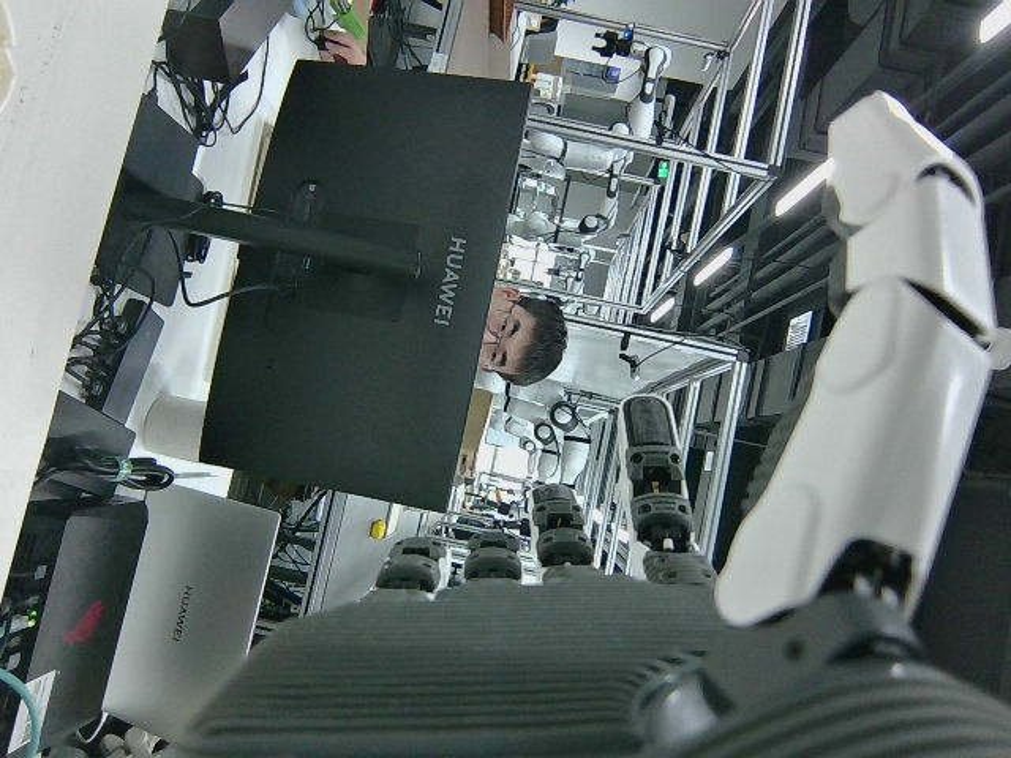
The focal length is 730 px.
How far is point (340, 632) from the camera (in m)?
0.108
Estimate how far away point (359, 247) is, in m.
0.783
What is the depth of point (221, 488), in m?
1.175
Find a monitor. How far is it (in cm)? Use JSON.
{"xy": [356, 286], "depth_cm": 85.0}
